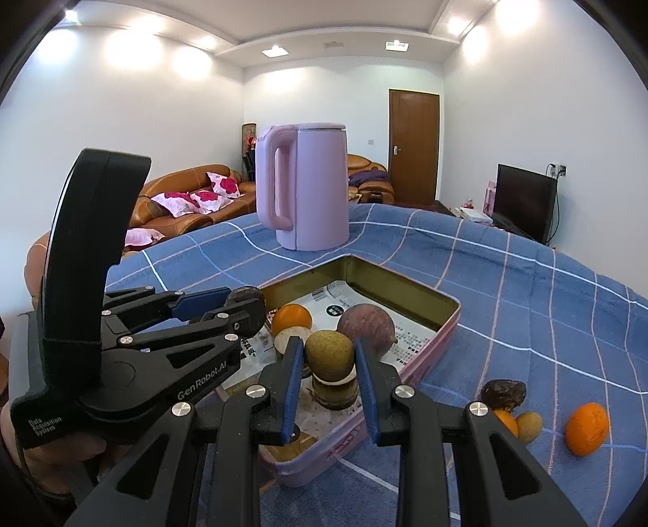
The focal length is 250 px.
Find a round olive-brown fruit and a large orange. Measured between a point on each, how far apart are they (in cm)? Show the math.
Round olive-brown fruit: at (329, 350), depth ≈ 11.4 cm
Large orange: at (291, 315), depth ≈ 21.7 cm
Offset in the image plane ≈ 3.2 cm
Depth offset = 21.7 − 11.4 = 10.3 cm
Distance = √(offset in the image plane² + depth offset²) = √(3.2² + 10.3²) = 10.8 cm
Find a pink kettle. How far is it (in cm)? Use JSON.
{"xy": [302, 180], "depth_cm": 36.4}
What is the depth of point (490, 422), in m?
0.055
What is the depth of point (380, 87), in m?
3.183
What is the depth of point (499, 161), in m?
1.766
